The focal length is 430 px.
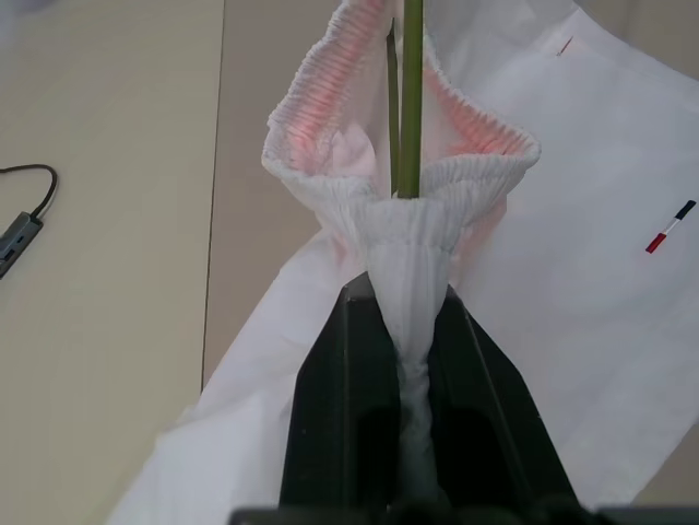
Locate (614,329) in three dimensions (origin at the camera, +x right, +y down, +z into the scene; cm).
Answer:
(12.8, 3.2, 20.6)

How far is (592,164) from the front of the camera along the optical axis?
0.801ft

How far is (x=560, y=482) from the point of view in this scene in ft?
0.191

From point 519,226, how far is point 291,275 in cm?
14.1

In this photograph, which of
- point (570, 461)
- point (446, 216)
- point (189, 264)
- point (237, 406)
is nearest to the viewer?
point (446, 216)

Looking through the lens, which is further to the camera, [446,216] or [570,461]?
[570,461]

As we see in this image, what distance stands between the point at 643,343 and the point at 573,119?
0.138 metres

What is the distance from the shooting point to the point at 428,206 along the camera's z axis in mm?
67

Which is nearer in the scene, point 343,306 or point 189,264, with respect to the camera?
point 343,306

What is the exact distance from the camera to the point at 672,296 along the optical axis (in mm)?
204

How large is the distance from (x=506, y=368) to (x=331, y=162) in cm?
9.1

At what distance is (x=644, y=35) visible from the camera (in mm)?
278

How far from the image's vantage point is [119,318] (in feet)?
1.063

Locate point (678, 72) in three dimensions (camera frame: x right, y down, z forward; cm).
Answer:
(19.7, -11.4, 25.5)

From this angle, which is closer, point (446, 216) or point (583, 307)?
point (446, 216)

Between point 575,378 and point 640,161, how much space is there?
0.420 feet

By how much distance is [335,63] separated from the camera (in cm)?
12.8

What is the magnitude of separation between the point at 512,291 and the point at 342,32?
0.159m

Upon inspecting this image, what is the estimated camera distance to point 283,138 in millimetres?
127

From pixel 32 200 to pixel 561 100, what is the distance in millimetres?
493

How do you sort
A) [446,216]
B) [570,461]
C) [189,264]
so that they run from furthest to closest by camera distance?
[189,264]
[570,461]
[446,216]

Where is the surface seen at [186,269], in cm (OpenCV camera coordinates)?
(-12.0, 0.4, 31.7)

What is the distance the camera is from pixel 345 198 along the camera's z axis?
77 millimetres
